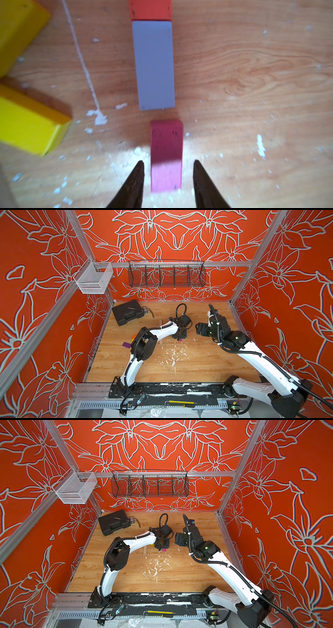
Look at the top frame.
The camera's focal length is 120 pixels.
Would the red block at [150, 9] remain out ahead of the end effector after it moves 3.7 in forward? nope
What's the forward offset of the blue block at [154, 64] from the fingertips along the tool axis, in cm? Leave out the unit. 2.7
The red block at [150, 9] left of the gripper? yep
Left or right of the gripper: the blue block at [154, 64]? left
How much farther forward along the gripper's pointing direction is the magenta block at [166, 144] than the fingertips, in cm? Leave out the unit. 0.9
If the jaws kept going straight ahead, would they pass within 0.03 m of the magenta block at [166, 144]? yep
